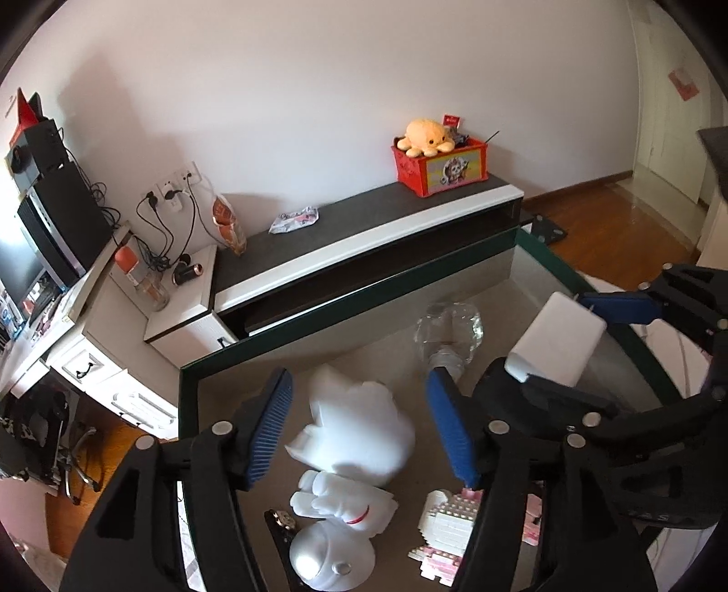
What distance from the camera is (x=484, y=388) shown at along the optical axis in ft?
0.512

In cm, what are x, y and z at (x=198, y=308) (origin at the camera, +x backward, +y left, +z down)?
(-76.3, 48.8, 2.7)

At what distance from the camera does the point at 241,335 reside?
0.900 metres

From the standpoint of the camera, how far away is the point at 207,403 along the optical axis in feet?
0.561

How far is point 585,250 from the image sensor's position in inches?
44.04

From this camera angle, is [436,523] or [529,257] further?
[529,257]

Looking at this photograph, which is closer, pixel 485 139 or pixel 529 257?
pixel 529 257

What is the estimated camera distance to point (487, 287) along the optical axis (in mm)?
212

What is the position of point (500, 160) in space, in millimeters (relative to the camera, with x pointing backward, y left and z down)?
(-1169, -730, -709)

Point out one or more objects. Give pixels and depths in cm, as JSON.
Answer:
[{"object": "white figurine", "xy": [336, 532], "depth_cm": 9.3}, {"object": "white-and-pink brick model", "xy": [448, 532], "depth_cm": 9.1}, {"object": "low black-and-white cabinet", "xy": [364, 237], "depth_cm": 85.7}, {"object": "black clip", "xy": [281, 523], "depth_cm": 12.4}]

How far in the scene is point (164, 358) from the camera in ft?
2.703

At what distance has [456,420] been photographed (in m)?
0.081

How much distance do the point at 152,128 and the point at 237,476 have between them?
110.0 centimetres

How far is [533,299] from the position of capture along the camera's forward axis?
20.0 cm

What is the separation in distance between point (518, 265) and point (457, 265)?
6.3 cm

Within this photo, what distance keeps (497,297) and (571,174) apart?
1964 mm

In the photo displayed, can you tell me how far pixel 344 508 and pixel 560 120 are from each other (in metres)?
1.925

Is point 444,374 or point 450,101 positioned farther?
point 450,101
